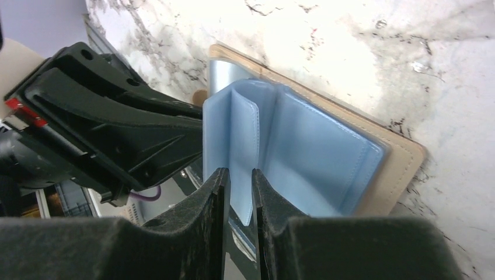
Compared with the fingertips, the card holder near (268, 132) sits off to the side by 1.8 cm right.
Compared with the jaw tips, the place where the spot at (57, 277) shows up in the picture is lower.
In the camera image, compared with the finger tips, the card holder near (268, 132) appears higher.
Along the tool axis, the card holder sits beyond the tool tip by 2.9 cm.
